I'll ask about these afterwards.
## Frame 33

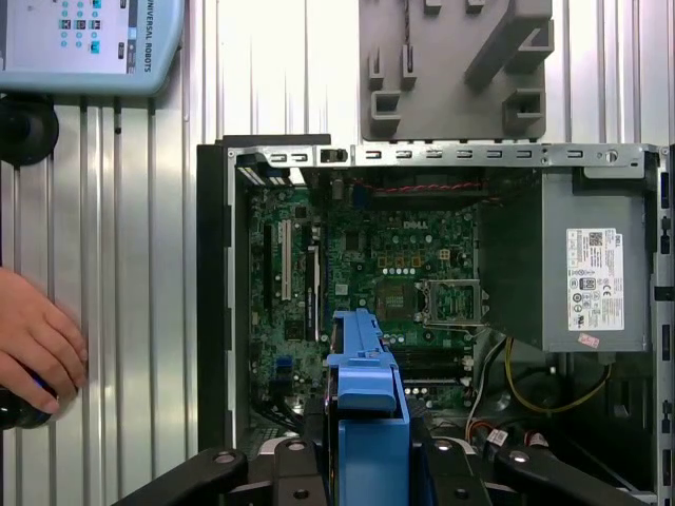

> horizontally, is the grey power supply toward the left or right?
Right
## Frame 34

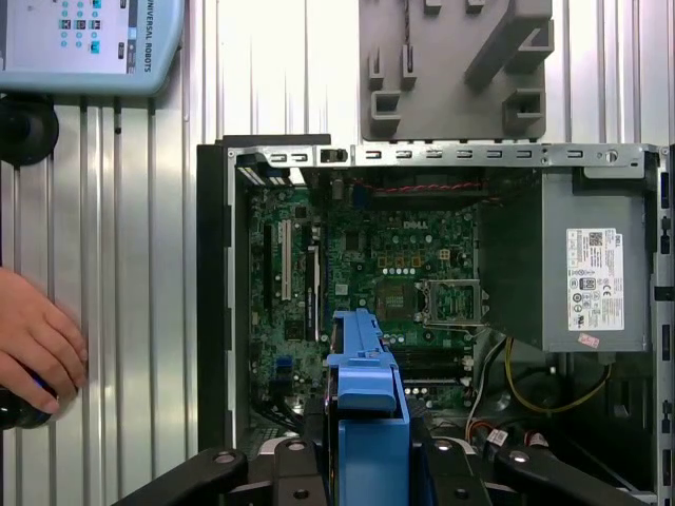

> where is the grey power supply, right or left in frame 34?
Right
